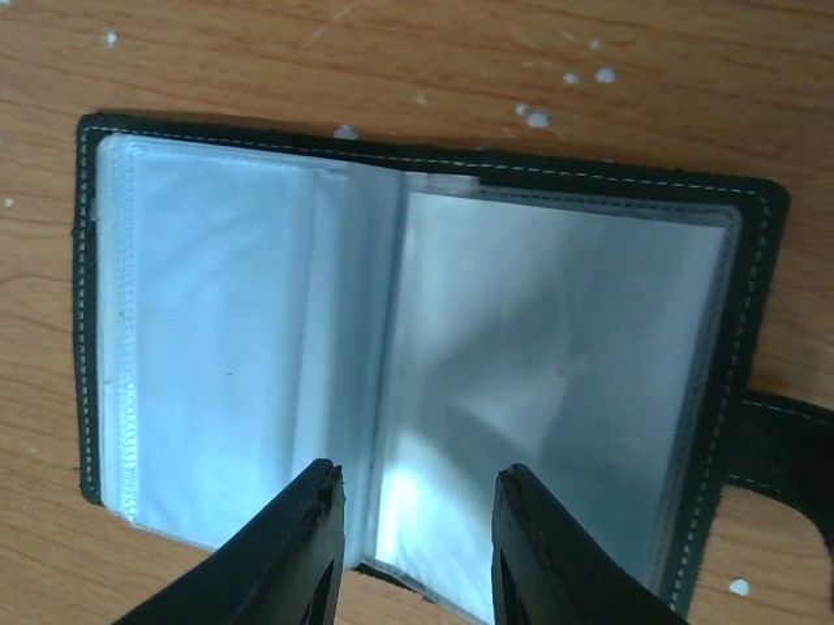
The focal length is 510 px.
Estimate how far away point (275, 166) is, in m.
0.104
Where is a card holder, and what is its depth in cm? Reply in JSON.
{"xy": [426, 318], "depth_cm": 10.8}
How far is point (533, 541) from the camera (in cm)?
6.6
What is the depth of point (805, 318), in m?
0.102
